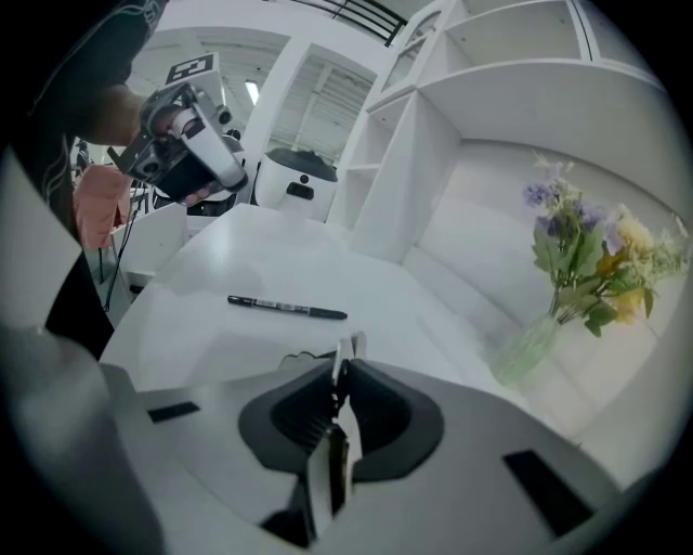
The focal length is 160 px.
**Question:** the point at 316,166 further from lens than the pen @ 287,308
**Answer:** yes

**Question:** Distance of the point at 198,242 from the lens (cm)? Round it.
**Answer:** 23 centimeters

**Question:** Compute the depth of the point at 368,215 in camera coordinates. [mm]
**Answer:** 438 millimeters

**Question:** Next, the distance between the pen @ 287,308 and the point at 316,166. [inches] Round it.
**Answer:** 39 inches

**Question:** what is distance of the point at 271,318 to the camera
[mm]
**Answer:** 170 millimeters

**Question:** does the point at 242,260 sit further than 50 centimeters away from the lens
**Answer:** no

